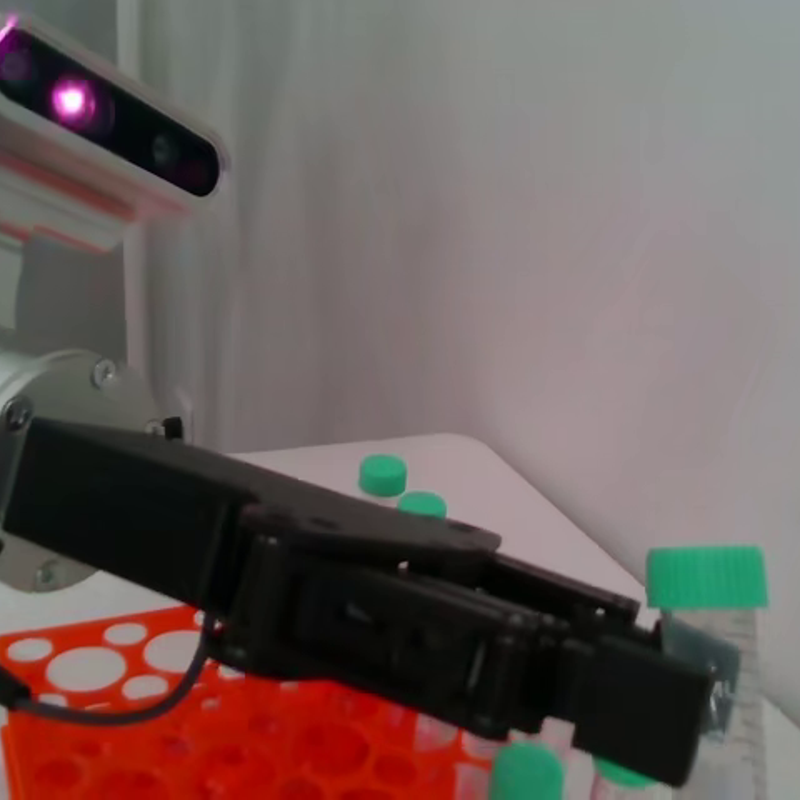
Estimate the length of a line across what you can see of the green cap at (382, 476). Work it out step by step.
Real span: about 2.4 cm
Opposite edges: (360, 476), (405, 476)
Span in the image = 405 - 360 = 45 px
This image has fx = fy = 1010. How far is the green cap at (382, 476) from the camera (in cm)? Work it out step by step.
Distance = focal length * real span / span in the image = 1010 * 2.4 / 45 = 53.9 cm
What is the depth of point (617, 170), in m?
0.642
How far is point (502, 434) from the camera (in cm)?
79.5
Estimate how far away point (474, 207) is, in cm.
78.7
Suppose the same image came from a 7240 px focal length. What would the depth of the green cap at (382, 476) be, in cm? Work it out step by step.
Distance = focal length * real span / span in the image = 7240 * 2.4 / 45 = 386.1 cm
